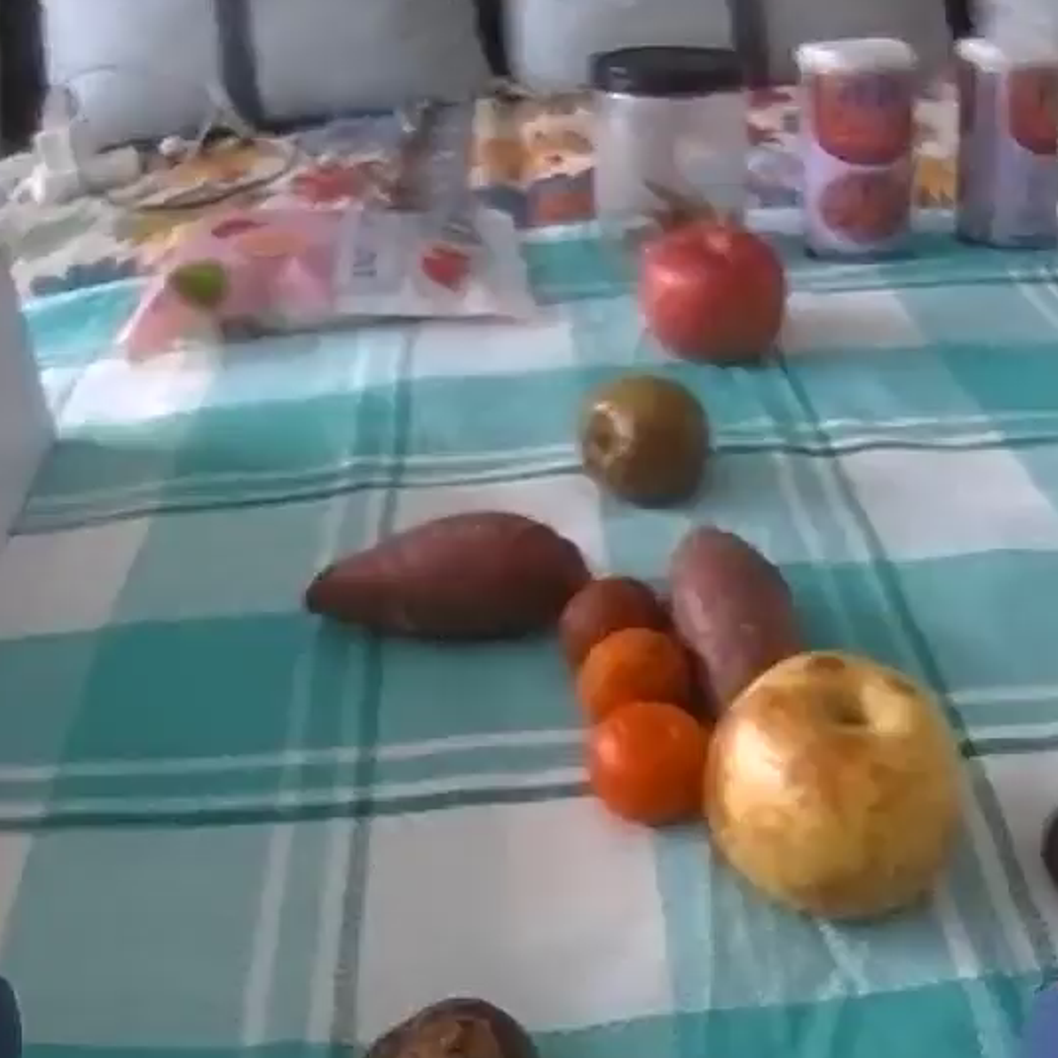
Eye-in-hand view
Of the pair the jar at pixel x=664, y=105 and the yellow apple at pixel x=828, y=782, the one farther out is the jar.
To fit around the yellow apple at pixel x=828, y=782, the fingers should spread 6.0 centimetres.
